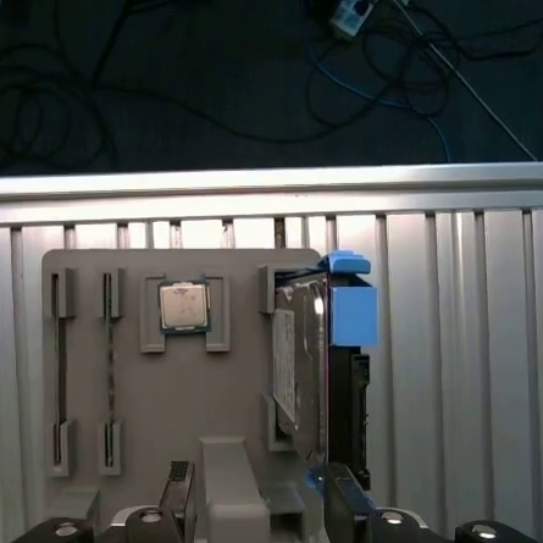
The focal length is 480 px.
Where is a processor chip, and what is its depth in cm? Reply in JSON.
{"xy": [186, 298], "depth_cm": 34.8}
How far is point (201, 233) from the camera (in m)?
0.369
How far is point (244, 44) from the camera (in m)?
1.195
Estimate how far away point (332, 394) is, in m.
0.216
